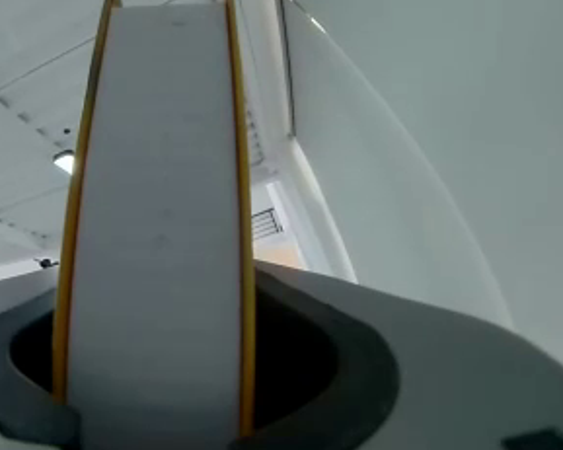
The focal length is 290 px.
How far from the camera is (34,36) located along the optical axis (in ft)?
3.508

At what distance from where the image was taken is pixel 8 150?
1.863 metres

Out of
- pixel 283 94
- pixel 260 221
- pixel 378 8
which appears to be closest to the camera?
pixel 378 8

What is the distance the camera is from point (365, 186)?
67.47 inches

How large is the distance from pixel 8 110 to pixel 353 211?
2626 millimetres

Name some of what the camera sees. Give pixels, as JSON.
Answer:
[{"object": "pale page block", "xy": [158, 209]}]

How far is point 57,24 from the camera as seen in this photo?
1087mm

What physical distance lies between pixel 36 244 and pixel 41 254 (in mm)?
336

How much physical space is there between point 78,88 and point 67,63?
0.263 meters

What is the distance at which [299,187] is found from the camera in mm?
2816

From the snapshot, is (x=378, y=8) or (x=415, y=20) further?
(x=378, y=8)

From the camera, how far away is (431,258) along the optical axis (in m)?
1.339

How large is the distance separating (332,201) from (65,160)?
85.74 inches

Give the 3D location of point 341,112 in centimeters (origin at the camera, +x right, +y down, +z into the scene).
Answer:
(33.5, -55.6, 152.0)

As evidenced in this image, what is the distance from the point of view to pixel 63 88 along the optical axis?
5.067ft

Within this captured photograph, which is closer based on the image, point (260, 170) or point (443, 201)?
point (443, 201)

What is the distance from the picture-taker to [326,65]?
1370 millimetres

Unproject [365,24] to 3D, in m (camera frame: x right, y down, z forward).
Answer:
(0.335, -0.643, 0.898)
